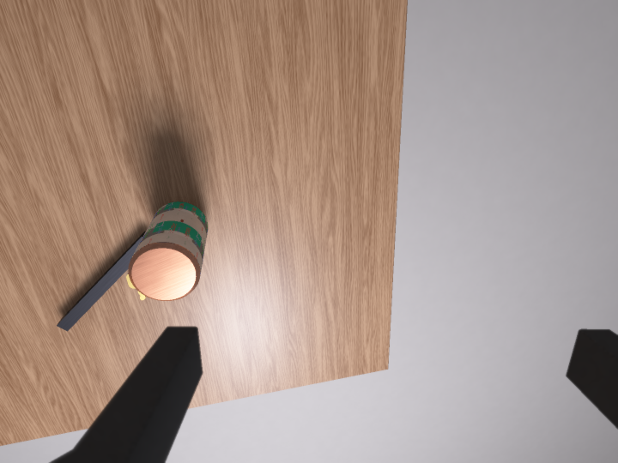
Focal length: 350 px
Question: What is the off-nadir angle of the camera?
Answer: 27°

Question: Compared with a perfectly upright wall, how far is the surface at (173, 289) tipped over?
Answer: 90°

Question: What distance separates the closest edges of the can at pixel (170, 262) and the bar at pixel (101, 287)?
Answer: 0.5cm

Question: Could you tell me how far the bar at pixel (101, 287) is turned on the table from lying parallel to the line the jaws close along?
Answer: 43°

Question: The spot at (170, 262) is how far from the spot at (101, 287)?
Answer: 17.5cm

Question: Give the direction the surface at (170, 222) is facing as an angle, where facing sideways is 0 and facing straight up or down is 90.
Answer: 0°

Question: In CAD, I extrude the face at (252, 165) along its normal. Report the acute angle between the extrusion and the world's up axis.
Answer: 0°

